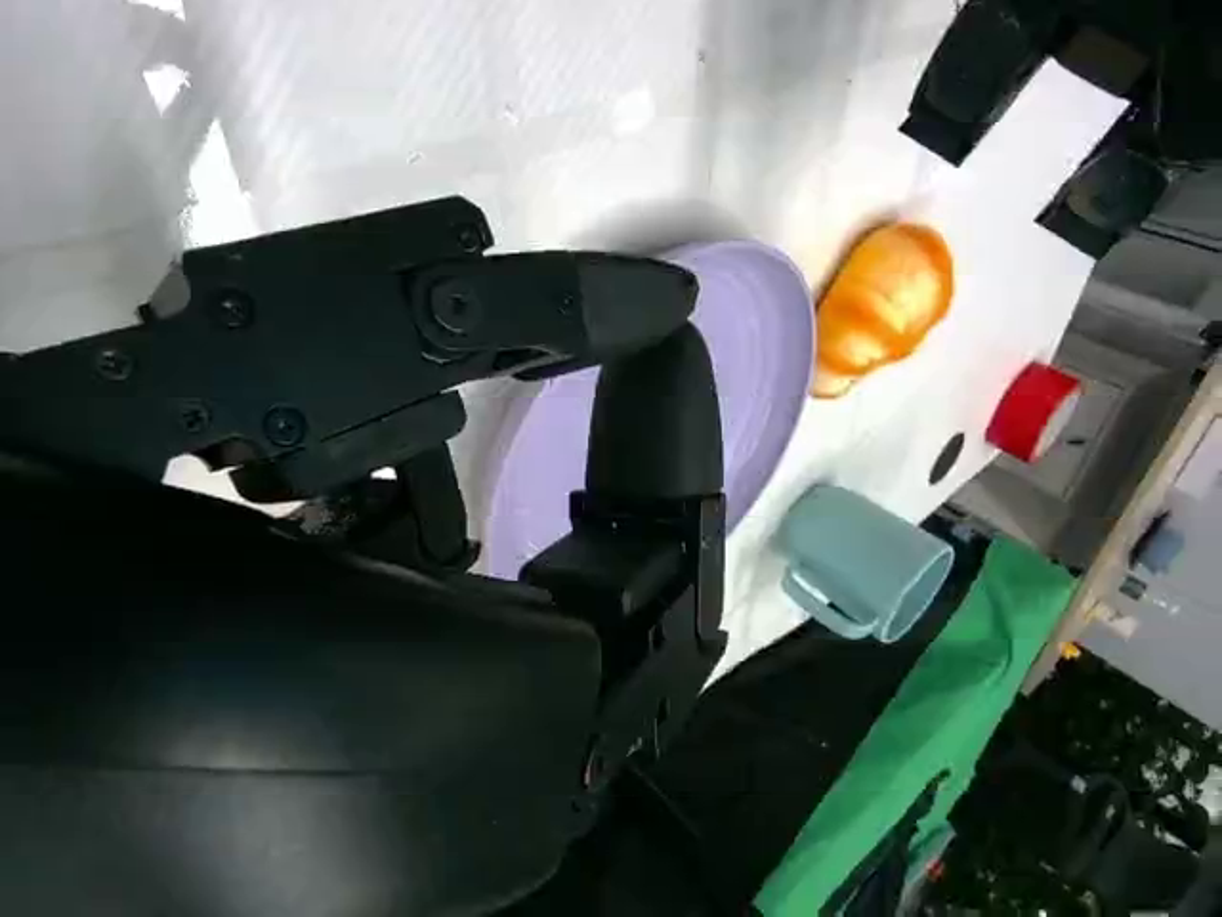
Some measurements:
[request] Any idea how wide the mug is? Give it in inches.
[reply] Just about 4.5 in.
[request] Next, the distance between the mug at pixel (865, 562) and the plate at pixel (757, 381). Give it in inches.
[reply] Close to 6.7 in.
